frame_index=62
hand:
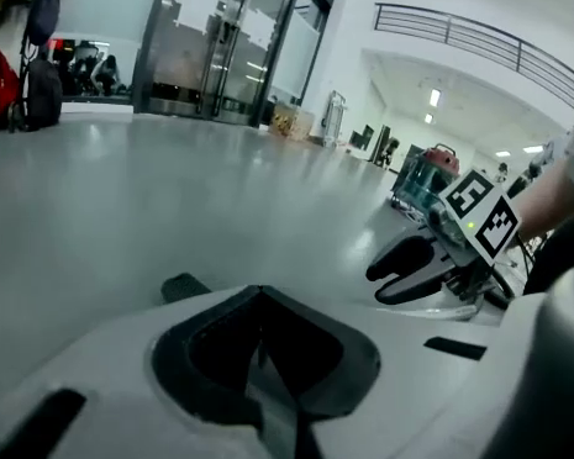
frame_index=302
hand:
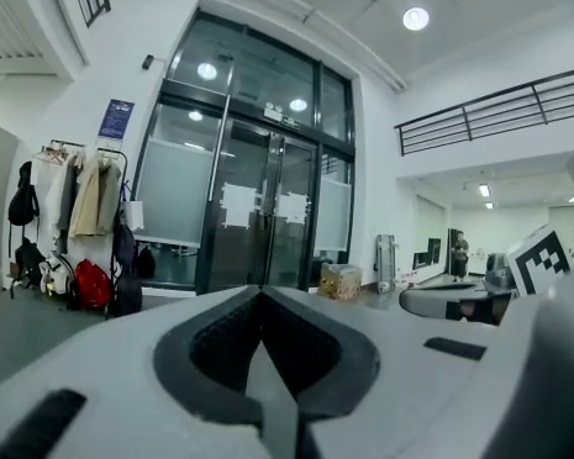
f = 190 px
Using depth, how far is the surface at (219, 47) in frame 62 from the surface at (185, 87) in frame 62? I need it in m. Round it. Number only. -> 0.6
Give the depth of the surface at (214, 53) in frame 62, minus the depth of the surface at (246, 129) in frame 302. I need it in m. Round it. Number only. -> -1.0
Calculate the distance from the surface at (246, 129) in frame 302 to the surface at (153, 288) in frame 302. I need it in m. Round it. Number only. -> 2.5
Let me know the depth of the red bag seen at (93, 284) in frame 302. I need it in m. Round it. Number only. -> 1.1
